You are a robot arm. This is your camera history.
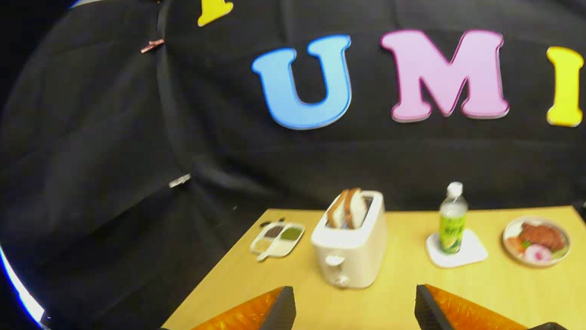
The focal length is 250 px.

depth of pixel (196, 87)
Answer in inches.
38.9in from the camera.
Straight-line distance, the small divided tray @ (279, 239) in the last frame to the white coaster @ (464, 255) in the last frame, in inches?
The distance is about 22.7in.
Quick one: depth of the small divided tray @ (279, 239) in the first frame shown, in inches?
Around 31.6in.
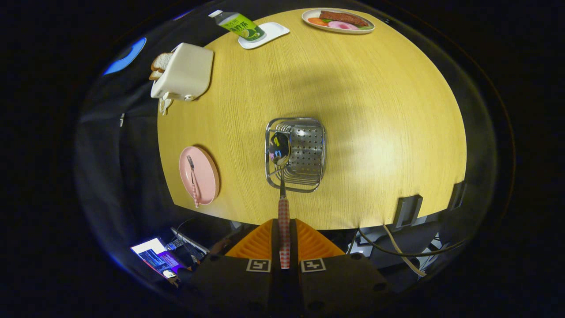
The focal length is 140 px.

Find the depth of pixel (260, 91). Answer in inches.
Looks like 11.3in.
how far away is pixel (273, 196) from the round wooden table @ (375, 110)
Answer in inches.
approx 11.7in
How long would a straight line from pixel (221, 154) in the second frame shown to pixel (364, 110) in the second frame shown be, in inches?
Roughly 14.0in in a straight line.
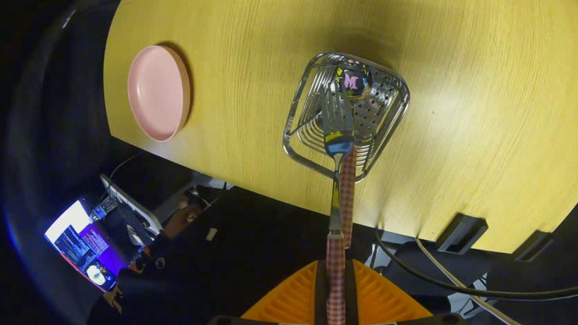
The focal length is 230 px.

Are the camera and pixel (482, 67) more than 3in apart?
Yes
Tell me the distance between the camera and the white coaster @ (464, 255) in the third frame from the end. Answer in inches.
Close to 18.5in.
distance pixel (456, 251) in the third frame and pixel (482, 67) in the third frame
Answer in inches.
They're about 11.9in apart.
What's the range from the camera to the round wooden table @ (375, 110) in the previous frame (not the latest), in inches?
8.2in, roughly.
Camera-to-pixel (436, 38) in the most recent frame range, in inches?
About 6.4in.
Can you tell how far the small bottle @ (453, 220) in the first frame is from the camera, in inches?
Looks like 18.0in.
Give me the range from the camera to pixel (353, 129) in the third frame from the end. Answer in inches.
Maybe 30.2in.
